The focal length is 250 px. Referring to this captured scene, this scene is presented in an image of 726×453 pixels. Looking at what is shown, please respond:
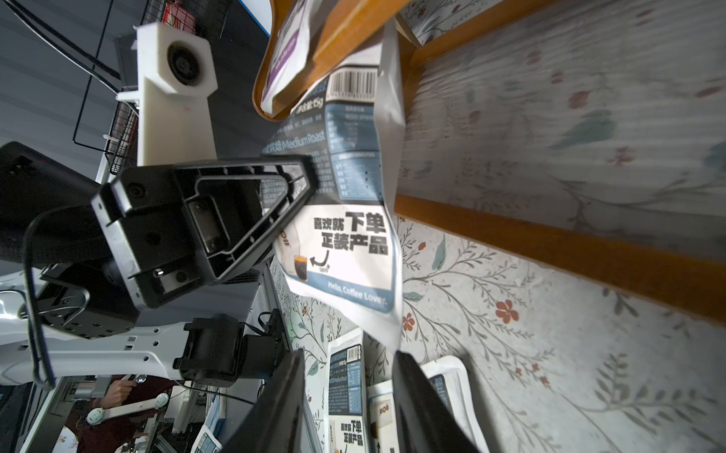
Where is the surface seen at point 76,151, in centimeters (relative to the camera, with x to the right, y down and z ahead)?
(-54.8, -13.2, 50.3)

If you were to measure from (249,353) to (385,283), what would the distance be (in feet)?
1.325

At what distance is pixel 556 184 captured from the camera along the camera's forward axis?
162mm

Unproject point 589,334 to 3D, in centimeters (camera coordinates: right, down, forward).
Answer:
(12.2, 5.4, 13.0)

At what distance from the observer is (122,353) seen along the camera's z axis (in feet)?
1.047

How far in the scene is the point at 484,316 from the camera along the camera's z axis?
176mm

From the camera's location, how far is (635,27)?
151 millimetres

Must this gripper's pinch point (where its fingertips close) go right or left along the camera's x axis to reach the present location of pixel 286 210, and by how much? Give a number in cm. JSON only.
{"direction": "left", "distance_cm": 3.1}

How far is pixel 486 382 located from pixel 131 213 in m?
0.217

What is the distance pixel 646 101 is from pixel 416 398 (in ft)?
0.620

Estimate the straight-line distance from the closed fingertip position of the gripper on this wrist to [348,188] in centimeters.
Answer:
6.3

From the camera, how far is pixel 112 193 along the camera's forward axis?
11.4 cm

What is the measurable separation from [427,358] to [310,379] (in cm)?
20.4

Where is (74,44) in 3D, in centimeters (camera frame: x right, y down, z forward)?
(-50.6, -30.3, 46.1)

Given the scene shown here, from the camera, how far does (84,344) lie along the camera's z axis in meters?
0.309

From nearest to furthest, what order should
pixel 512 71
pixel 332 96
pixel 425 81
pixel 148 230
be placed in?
pixel 332 96
pixel 148 230
pixel 512 71
pixel 425 81

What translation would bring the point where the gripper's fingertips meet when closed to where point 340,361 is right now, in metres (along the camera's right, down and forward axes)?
(-0.013, 0.088, 0.178)

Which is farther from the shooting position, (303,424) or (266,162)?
(303,424)

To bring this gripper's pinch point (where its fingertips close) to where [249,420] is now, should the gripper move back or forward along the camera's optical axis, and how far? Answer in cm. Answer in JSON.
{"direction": "back", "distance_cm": 2.9}

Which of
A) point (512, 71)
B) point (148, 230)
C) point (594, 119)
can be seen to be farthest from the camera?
point (512, 71)

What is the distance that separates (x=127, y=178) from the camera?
0.364ft

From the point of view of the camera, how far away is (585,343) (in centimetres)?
13.1

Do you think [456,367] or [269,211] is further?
[456,367]

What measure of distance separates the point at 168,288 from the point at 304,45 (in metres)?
0.125

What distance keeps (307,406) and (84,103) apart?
64.6cm

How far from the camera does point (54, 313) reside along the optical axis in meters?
0.185

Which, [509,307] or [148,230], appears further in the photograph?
[509,307]
